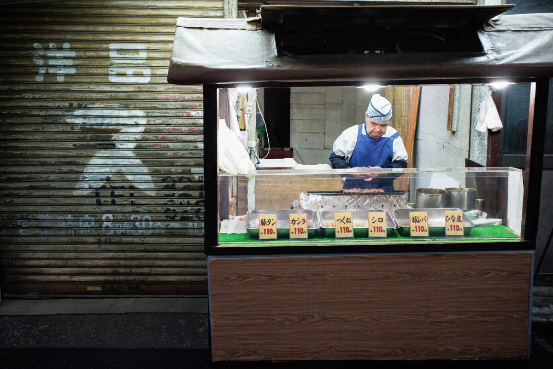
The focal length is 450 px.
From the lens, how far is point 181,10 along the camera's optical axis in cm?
507

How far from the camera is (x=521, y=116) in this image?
5203 millimetres

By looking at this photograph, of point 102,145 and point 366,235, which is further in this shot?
point 102,145

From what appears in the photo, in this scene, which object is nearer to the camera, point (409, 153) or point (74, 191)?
point (74, 191)

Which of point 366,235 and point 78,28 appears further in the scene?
point 78,28

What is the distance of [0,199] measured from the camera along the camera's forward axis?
531 cm

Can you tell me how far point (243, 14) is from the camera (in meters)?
5.99

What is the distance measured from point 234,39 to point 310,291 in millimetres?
1927

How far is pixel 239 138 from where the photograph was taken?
15.9ft

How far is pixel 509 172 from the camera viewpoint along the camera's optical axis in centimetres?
367

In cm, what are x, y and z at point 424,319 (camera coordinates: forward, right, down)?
(341, 112, 102)

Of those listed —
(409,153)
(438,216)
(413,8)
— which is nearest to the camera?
(413,8)

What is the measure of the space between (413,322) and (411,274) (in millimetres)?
378

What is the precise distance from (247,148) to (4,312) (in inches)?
133

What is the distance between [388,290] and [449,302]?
0.47 meters

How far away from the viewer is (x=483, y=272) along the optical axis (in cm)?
337

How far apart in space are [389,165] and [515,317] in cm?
253

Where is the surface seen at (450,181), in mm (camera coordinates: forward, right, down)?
(3859, 1479, -22)

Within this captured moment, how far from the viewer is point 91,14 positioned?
5059mm

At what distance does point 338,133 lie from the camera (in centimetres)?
1078

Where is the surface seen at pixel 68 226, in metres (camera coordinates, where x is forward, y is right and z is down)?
(5.35, -2.45, 0.50)

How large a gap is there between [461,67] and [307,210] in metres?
1.61

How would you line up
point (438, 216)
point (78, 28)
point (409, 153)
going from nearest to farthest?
point (438, 216) → point (78, 28) → point (409, 153)
